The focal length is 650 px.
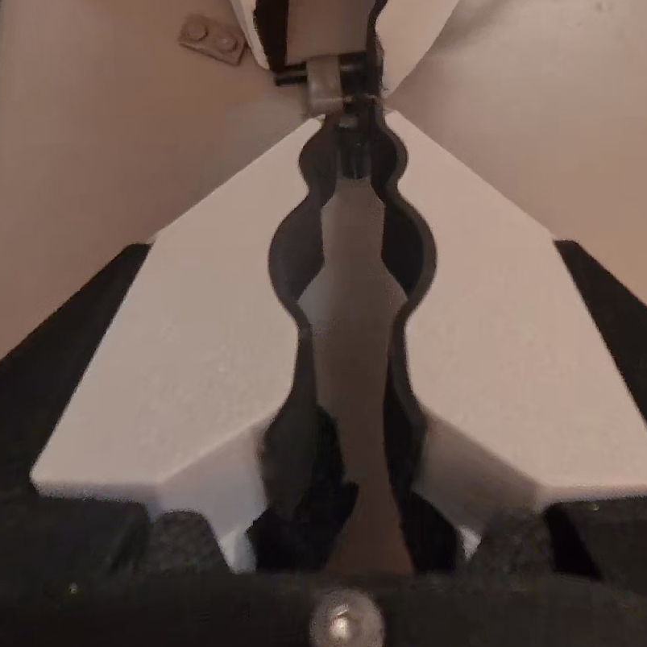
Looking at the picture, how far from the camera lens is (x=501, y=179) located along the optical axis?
15.6 cm

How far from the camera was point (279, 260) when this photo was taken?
0.095 m

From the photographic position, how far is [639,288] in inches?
6.14

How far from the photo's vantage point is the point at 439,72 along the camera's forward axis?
6.07 inches

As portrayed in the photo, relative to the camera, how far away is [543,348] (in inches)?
3.12

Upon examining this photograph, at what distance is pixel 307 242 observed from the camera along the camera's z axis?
0.103 m

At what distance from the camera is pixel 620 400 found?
0.074m
